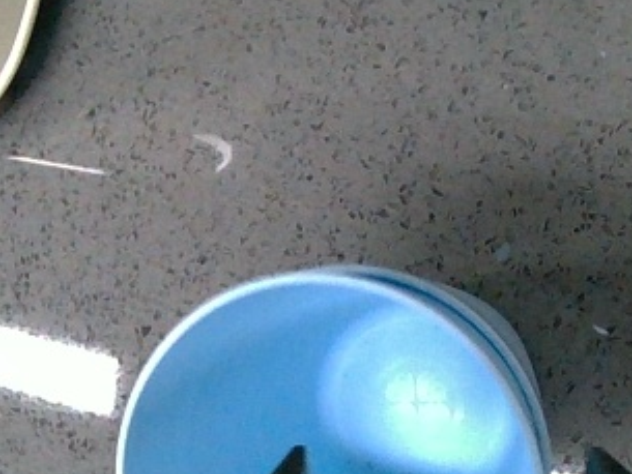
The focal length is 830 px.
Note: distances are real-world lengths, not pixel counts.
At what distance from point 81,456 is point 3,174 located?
10.4 cm

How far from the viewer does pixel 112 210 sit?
283 millimetres

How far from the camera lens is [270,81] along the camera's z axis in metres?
0.263

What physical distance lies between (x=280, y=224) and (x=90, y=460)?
105 mm

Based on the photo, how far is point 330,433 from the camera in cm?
21.9

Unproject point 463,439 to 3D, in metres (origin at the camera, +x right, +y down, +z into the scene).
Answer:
(0.039, 0.054, 0.215)

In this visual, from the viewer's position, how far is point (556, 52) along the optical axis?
228mm

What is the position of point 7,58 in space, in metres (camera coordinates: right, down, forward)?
(-0.101, -0.058, 0.278)

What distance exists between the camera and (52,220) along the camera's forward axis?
29.2 cm

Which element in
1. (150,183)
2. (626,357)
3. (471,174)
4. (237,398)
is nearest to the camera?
(237,398)

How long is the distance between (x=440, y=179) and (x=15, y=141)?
156mm

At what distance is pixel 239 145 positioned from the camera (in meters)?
0.266

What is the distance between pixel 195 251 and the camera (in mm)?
269

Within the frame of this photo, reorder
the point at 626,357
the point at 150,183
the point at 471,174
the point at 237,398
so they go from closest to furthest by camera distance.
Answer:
1. the point at 237,398
2. the point at 626,357
3. the point at 471,174
4. the point at 150,183

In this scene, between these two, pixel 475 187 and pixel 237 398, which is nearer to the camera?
pixel 237 398

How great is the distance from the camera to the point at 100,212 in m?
0.284

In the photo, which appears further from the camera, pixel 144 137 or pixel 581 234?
pixel 144 137

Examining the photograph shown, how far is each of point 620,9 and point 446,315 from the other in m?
0.127

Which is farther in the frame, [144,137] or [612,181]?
[144,137]

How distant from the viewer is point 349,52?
0.829ft

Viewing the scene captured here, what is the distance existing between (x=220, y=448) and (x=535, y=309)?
0.098m

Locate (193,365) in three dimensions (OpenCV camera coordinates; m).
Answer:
(-0.024, 0.025, 0.163)
